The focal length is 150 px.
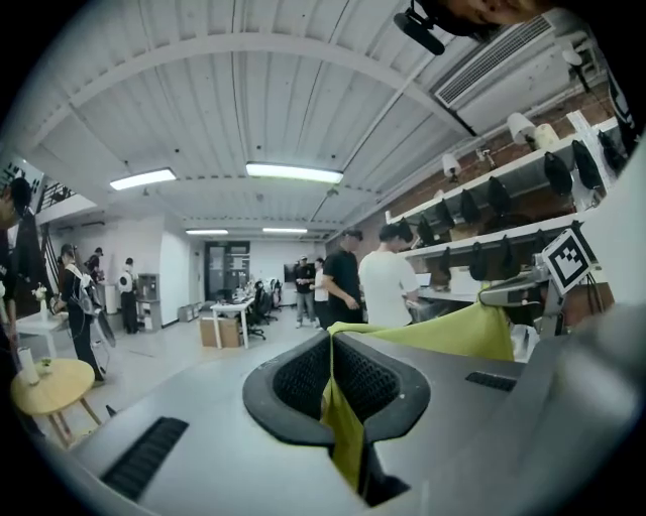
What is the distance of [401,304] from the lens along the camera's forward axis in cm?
114.6

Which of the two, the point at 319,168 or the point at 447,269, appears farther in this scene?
the point at 319,168

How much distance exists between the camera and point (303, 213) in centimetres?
395.0

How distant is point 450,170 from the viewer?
1036 millimetres

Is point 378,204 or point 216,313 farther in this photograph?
point 378,204

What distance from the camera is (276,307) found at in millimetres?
5199

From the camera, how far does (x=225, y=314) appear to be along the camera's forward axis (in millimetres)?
2658

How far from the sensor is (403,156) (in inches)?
74.74

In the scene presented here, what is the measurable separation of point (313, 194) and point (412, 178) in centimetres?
181.9

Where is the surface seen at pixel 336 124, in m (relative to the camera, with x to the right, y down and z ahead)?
(0.101, -1.497, 1.407)

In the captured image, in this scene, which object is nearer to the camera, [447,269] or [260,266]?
[447,269]

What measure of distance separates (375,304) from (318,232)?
13.564ft

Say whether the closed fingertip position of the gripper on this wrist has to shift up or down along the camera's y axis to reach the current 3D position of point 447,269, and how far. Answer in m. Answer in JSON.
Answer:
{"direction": "down", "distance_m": 0.051}

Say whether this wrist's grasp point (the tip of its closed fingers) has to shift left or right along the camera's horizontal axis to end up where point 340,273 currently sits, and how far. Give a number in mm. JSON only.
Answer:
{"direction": "right", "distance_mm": 127}

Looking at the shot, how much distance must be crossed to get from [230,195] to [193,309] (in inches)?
138.47

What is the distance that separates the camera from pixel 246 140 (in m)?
1.487

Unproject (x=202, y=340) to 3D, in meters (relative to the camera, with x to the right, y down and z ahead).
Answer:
(-2.208, 1.483, 2.041)

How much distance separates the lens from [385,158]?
198.1cm

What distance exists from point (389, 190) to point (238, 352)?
3751mm

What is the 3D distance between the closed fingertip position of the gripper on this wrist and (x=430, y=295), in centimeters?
149.4

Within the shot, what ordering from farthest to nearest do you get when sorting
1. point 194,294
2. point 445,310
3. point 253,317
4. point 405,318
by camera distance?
1. point 194,294
2. point 253,317
3. point 445,310
4. point 405,318

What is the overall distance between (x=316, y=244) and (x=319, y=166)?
12.235 feet

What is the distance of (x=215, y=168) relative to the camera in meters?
1.833

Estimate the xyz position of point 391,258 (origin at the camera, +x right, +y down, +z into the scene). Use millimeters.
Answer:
(513, 17, 1182)

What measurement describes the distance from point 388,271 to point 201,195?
352.8 cm

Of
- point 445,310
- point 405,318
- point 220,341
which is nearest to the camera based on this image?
point 405,318

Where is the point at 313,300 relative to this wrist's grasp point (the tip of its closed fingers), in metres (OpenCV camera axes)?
(-0.341, 0.989, 3.364)
